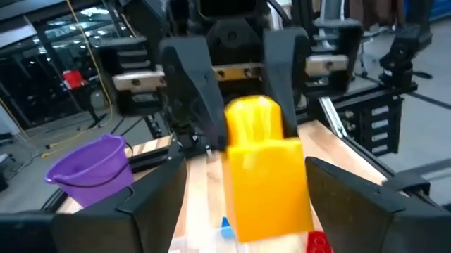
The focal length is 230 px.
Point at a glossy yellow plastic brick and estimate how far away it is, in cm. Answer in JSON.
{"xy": [263, 165], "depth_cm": 9.1}
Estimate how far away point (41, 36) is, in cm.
384.8
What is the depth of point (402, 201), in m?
0.063
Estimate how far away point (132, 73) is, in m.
0.162
